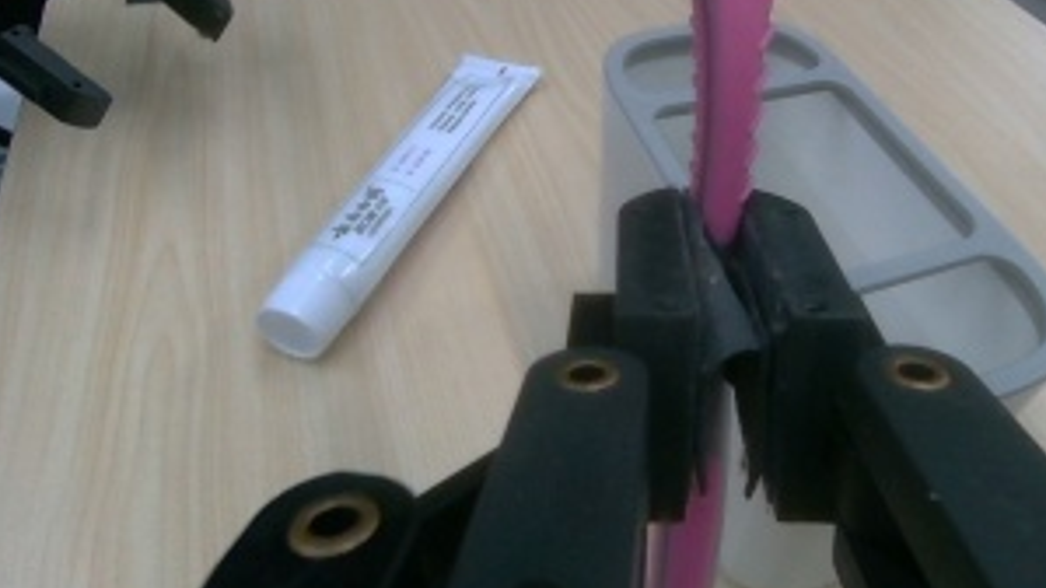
What's nearer the camera in this picture, the white toothpaste tube at (323, 288) or the grey plastic holder at (953, 285)? Answer: grey plastic holder
Determine whether the white toothpaste tube at (323, 288) is narrower than 1 centimetre. Answer: No
